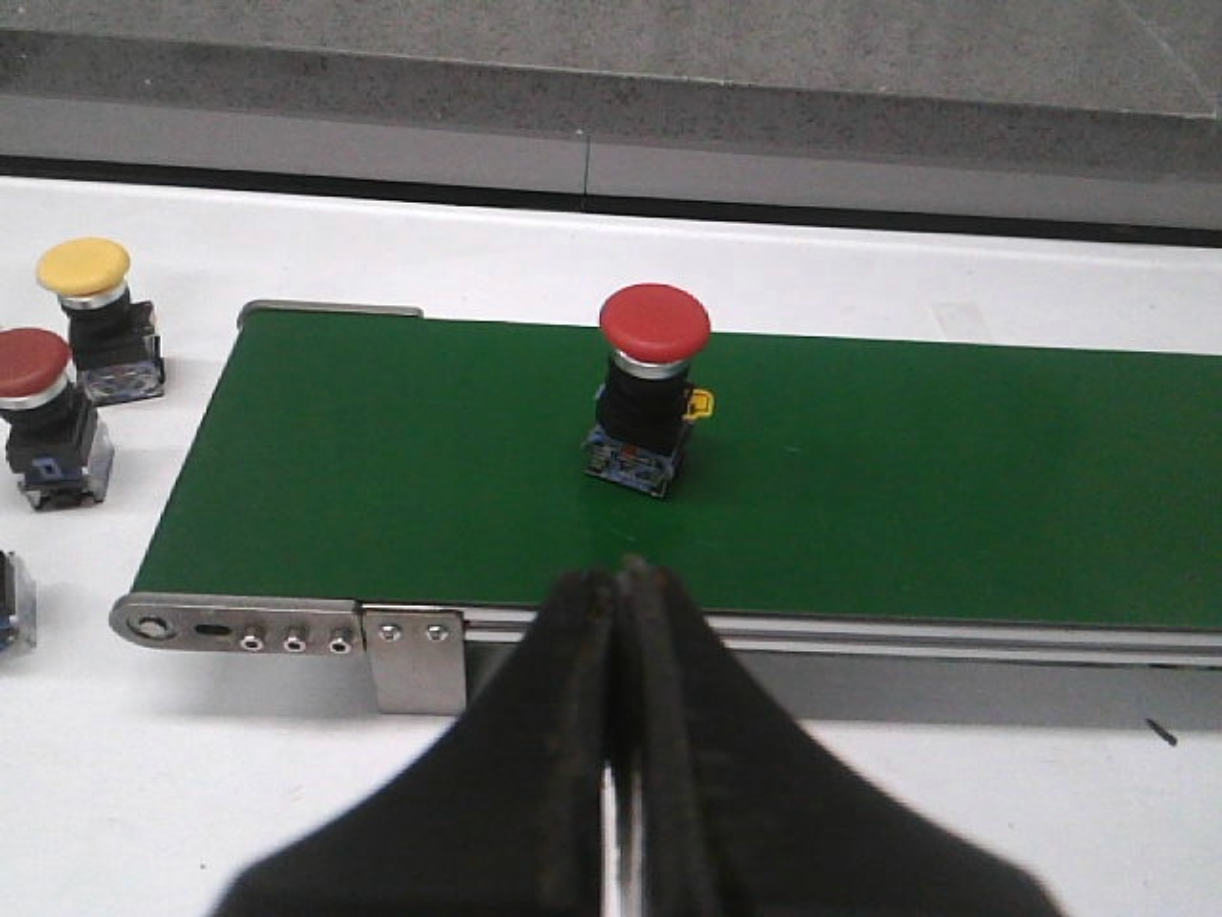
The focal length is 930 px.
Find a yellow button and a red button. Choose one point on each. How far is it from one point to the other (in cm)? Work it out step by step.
Yellow button: at (83, 266), depth ≈ 41.4 cm
Red button: at (655, 323), depth ≈ 30.7 cm
Difference in the image plane ≈ 24.9 cm
Depth difference = 41.4 - 30.7 = 10.7 cm
Straight-line distance = √(difference in the image plane² + depth difference²) = √(24.9² + 10.7²) = 27.1 cm
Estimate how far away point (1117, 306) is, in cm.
58.1
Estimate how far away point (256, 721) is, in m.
0.35
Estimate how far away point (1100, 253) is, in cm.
62.0
